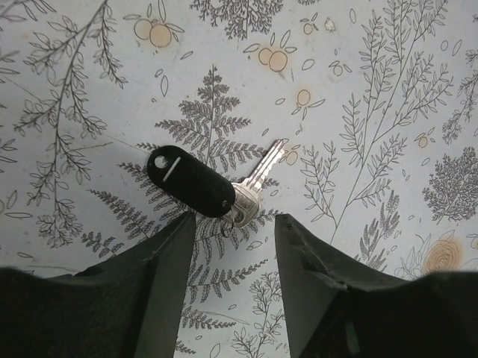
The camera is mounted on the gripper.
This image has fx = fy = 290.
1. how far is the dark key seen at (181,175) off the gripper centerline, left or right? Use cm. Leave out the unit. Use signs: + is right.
-2.5
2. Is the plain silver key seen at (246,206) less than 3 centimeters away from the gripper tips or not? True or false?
true
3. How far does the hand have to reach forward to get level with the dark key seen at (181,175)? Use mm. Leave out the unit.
14
